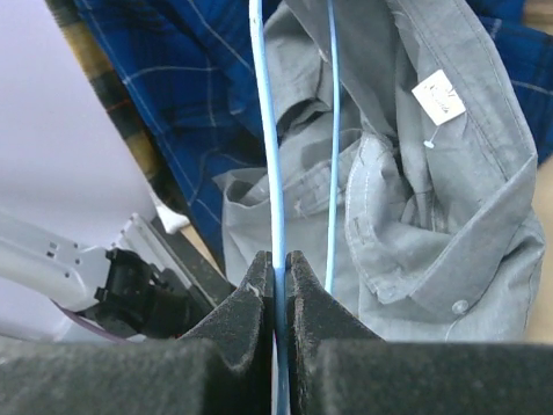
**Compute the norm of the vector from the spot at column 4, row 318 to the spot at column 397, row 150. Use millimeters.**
~724 mm

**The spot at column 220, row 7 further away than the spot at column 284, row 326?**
Yes.

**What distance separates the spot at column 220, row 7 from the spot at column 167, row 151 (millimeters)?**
~144 mm

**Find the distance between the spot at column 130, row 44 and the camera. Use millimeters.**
Maybe 444 mm.

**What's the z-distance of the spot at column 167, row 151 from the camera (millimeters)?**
Maybe 446 mm.

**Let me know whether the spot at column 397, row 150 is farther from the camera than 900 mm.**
No.

